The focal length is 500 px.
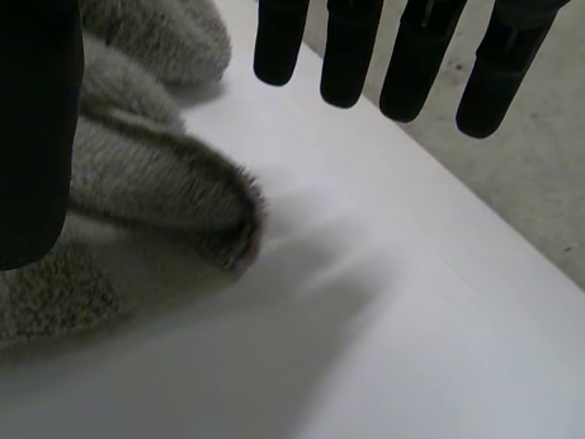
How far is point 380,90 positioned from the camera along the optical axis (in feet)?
1.697

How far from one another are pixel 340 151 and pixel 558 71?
0.230 m

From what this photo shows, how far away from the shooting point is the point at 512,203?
1.572 feet

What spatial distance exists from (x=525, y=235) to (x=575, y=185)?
6.1 cm

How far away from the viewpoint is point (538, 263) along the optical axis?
0.445m

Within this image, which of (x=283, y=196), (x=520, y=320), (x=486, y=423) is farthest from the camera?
(x=520, y=320)

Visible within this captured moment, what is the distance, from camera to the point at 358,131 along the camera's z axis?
0.414 metres

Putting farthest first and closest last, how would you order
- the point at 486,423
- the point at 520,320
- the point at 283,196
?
the point at 520,320 > the point at 283,196 > the point at 486,423

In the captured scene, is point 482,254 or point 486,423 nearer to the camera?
point 486,423

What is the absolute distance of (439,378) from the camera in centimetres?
21.1

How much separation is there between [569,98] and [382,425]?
383 millimetres

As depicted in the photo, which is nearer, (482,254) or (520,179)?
(482,254)

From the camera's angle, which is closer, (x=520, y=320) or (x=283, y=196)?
(x=283, y=196)

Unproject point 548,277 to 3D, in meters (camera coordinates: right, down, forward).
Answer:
(0.218, 0.049, 0.432)

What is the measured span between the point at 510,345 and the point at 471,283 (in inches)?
1.81

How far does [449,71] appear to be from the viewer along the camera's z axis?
48.4 centimetres

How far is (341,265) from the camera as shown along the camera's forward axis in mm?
234

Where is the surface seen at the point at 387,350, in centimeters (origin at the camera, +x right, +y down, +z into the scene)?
(3.9, 5.4, 20.4)

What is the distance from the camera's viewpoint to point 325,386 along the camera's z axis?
0.168 metres

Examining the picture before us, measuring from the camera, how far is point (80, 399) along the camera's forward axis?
0.393ft

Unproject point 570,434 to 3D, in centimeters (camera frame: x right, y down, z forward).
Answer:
(13.4, 10.4, 24.2)

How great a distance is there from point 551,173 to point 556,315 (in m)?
0.150

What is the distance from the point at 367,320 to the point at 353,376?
3.7 cm
